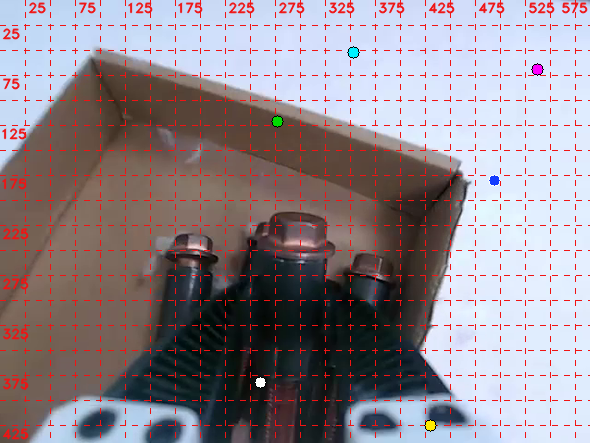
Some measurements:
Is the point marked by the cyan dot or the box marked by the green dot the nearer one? the box marked by the green dot
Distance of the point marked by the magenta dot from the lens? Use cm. 21.5 cm
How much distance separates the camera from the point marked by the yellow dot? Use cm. 7.3 cm
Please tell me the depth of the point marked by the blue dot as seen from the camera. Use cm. 19.2 cm
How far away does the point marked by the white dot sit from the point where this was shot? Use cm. 13.5 cm
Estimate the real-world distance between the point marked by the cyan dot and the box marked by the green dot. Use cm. 8.1 cm
